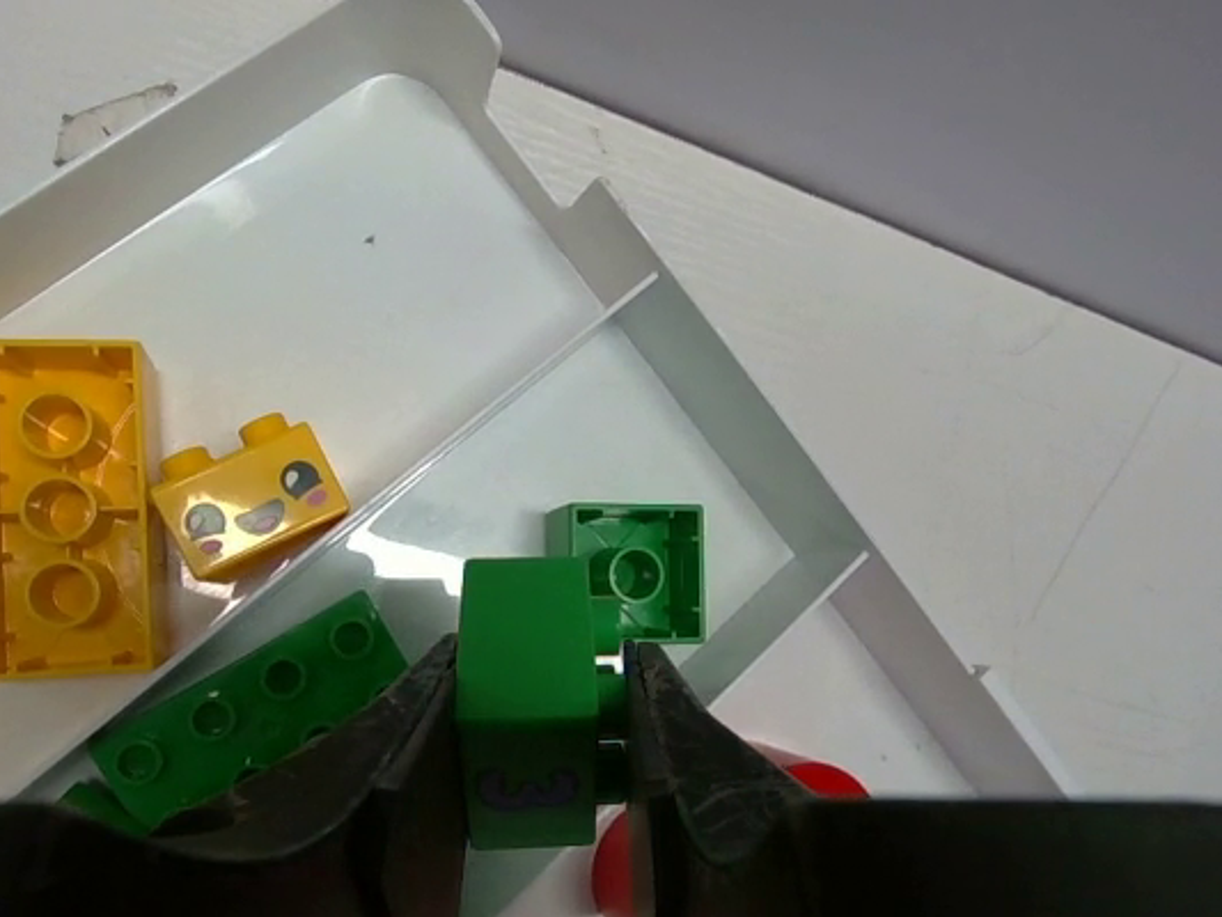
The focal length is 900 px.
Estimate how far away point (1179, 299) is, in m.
0.29
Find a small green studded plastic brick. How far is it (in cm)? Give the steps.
Position in the image: (246, 716)
Endpoints: (112, 789), (390, 637)
Size in pixels = sqrt((390 - 112)^2 + (789 - 637)^2) = 317 px
Actual size: about 6.3 cm
Distance from the camera = focal length * actual size / size in pixels = 900 * 6.3 / 317 = 17.9 cm
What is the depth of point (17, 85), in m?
0.19
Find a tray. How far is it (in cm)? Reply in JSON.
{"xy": [322, 241], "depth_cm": 20.6}
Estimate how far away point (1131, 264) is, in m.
0.28
